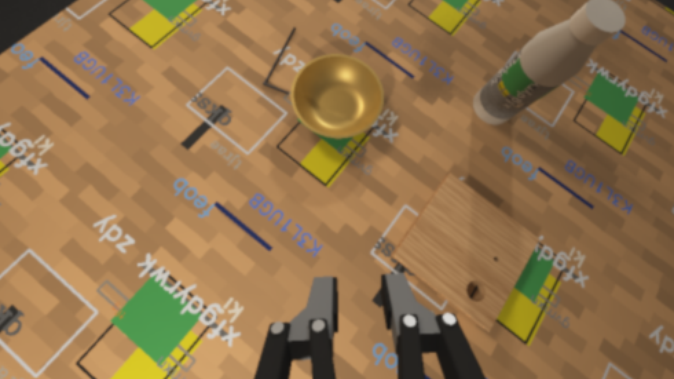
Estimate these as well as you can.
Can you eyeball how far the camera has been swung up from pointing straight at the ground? Around 11 deg
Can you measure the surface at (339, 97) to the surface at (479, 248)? Around 22 cm
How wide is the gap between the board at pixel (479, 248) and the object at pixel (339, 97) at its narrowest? Around 10 cm
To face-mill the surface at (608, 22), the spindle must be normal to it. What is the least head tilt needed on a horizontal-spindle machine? Around 90 deg
